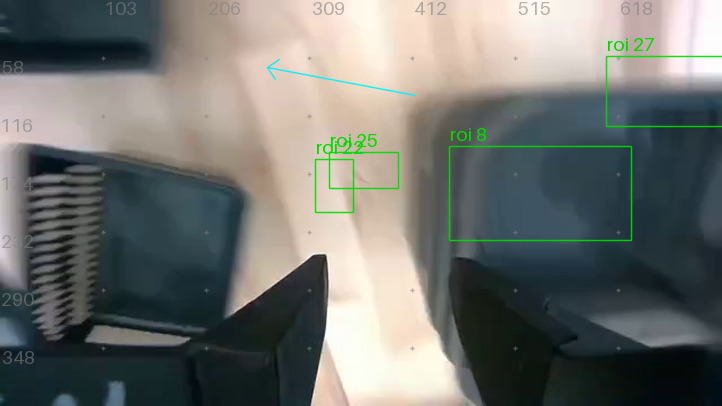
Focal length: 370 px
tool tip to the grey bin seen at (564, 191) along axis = 0.170 metres
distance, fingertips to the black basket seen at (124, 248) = 0.232 metres
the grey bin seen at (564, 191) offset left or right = right: 0.149 metres
